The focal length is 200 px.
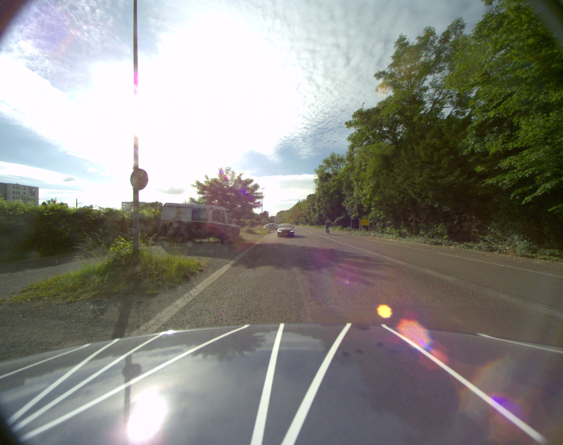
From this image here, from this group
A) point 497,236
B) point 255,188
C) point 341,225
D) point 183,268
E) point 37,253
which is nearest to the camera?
point 183,268

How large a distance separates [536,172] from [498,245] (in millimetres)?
3537

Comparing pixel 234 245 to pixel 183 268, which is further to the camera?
pixel 234 245

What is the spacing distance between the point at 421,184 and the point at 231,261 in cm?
928

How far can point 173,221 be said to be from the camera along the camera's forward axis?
13329 mm

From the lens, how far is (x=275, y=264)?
8.04 meters

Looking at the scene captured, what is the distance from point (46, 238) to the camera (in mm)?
7672

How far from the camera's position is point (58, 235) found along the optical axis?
26.5 feet

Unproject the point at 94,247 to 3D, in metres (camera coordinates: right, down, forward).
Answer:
(-9.05, 1.11, 9.51)

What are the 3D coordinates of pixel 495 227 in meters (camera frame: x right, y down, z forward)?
(9.30, 0.12, 8.64)

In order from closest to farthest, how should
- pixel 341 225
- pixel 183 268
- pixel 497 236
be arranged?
1. pixel 183 268
2. pixel 497 236
3. pixel 341 225

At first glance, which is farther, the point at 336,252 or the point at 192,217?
the point at 192,217

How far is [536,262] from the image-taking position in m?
6.88

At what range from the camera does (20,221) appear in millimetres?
7039

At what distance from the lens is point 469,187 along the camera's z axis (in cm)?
814

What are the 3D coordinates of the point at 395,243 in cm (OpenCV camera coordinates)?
(809, 131, 1417)

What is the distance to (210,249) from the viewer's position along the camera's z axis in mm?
11462

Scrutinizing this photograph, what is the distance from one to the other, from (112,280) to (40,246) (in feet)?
20.0

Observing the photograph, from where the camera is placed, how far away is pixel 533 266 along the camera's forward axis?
21.3ft

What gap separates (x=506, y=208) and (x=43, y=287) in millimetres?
14578

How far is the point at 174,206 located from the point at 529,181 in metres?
17.6

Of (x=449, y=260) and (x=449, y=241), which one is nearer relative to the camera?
(x=449, y=260)

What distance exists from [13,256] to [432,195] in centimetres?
1614
